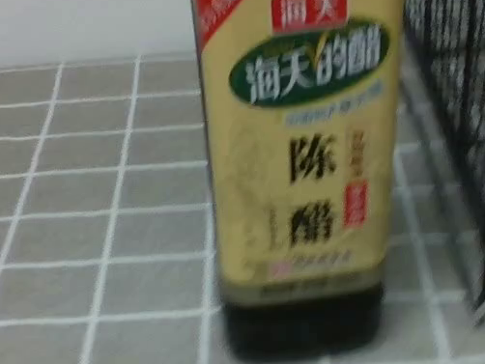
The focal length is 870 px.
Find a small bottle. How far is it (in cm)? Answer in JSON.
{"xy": [295, 11], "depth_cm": 25.4}
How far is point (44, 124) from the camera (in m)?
0.515
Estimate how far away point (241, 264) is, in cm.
31.1
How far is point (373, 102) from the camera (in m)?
0.276
